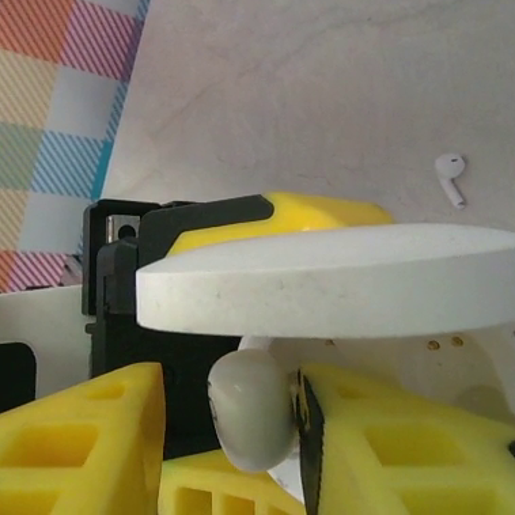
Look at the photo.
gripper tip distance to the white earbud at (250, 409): 13 millimeters
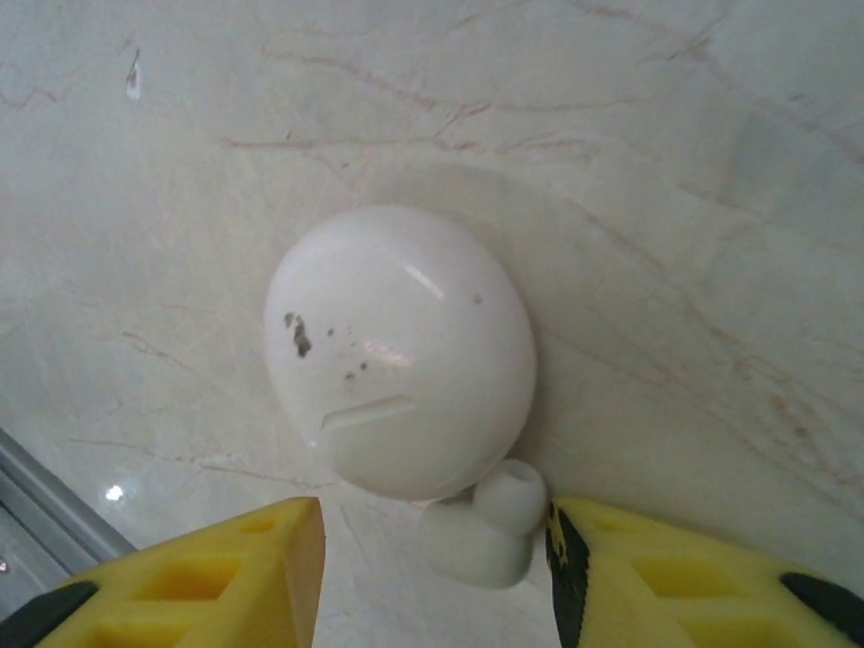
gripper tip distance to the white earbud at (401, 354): 36 millimeters
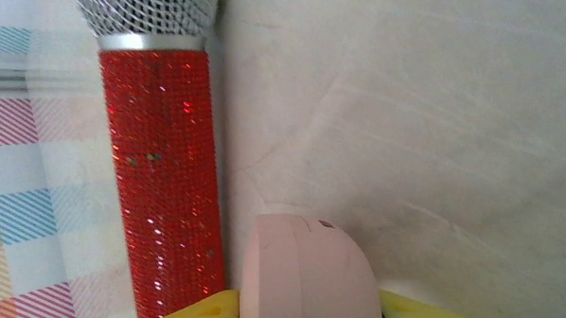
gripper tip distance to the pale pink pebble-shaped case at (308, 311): 27 millimeters
